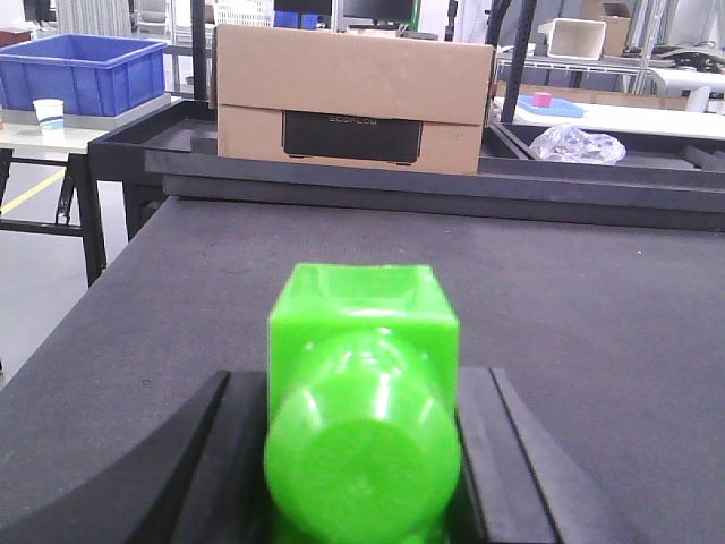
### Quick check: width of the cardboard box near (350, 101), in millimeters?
215 mm.

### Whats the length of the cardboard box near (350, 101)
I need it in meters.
0.448 m.

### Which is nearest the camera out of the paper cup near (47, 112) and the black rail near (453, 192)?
The black rail.

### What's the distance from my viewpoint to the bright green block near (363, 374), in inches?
3.2 in.

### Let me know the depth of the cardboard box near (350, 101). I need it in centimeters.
94.3 cm.

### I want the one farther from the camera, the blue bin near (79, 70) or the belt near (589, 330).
The blue bin.

